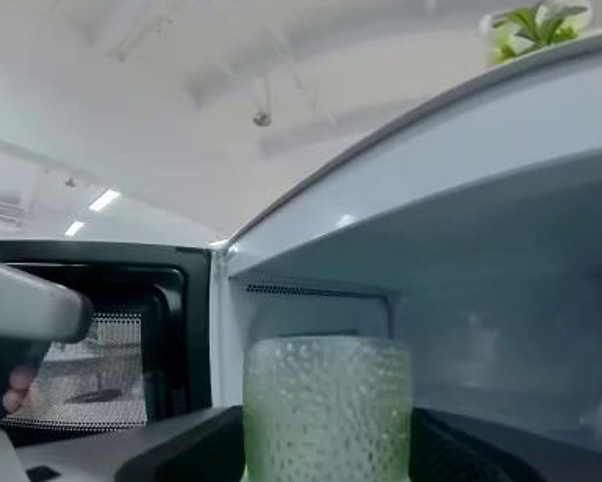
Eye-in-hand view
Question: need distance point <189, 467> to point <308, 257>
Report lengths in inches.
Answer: Around 4.7 inches

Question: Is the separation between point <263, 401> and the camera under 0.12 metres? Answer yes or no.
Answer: Yes

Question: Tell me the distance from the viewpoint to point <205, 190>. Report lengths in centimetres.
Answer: Around 329.2 centimetres

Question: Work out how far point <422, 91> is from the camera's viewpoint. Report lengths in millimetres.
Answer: Around 2685 millimetres

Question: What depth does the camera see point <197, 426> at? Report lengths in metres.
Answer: Around 0.055 metres

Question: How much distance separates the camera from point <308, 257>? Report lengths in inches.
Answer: Around 5.8 inches

